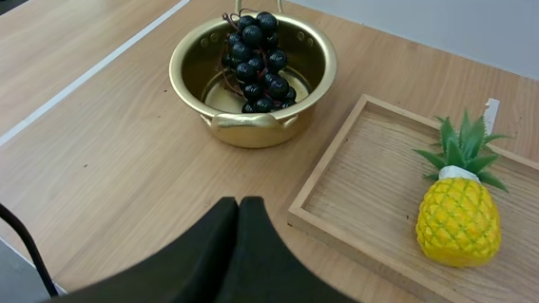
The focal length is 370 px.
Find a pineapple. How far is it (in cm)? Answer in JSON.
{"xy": [457, 220], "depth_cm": 26.1}
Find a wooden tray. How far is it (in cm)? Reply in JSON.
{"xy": [360, 197], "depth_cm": 33.6}
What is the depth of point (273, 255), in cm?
7.9
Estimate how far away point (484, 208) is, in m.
0.265
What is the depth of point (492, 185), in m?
0.308
